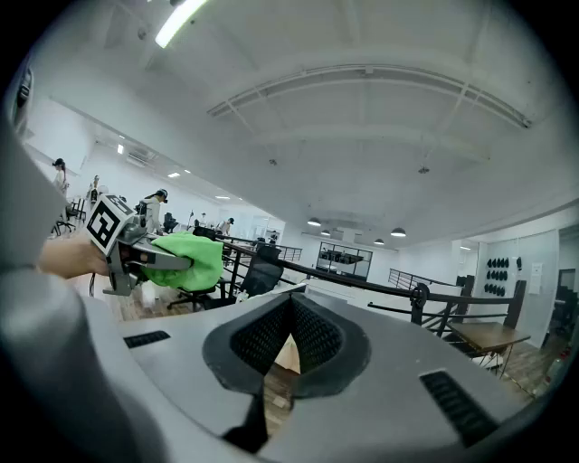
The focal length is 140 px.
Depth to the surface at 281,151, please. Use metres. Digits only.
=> 3.60
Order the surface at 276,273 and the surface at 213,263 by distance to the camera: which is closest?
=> surface at 213,263
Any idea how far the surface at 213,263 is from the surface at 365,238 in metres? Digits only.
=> 8.37
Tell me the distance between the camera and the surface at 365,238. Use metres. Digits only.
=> 7.29
